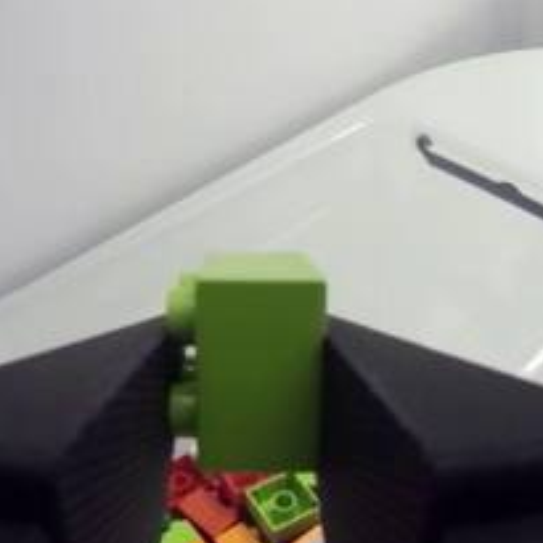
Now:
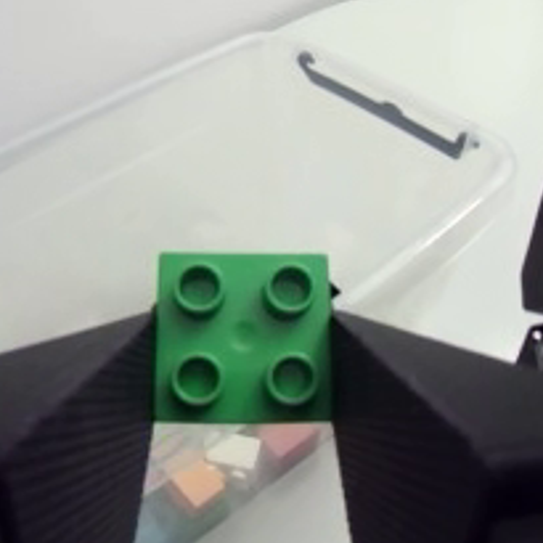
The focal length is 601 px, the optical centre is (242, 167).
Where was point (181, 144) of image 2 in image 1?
[304, 229]
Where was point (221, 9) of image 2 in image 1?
[303, 83]
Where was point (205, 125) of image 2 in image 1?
[326, 210]
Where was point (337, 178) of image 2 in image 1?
[453, 258]
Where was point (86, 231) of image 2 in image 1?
hidden
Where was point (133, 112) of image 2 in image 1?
[260, 199]
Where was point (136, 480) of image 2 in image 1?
on the gripper
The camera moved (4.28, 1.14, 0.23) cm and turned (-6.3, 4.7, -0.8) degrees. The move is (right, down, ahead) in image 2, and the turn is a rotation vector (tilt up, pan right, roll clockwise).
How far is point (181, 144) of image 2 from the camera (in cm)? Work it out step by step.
Same point in image 1: (304, 229)
Lens distortion: small
With the camera's turn undone = (304, 229) rotated by (6.3, -4.7, 0.8) degrees = (254, 163)
Shift in x = 254 - 181 = 73 px
Pixels from centre = 254 - 242 = 12 px
Depth = (focal length · move right - pixels from centre · move ahead) / shift = (601 · 4.28 - 12 · 0.23) / 73 = (2572.28 - 2.76) / 73 = 2569.52 / 73 = 35.2 cm
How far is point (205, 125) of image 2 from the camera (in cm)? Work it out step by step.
Same point in image 1: (326, 210)
Lens distortion: small
With the camera's turn undone = (326, 210) rotated by (6.3, -4.7, 0.8) degrees = (276, 145)
Shift in x = 276 - 205 = 71 px
Pixels from centre = 276 - 242 = 34 px
Depth = (focal length · move right - pixels from centre · move ahead) / shift = (601 · 4.28 - 34 · 0.23) / 71 = (2572.28 - 7.82) / 71 = 2564.46 / 71 = 36.1 cm
